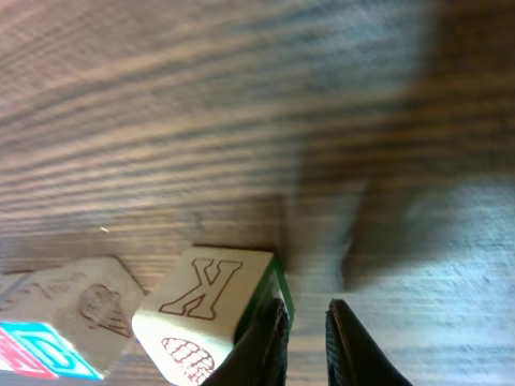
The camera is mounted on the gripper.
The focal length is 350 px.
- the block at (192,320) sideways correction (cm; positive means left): 2.7
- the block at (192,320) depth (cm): 8.5
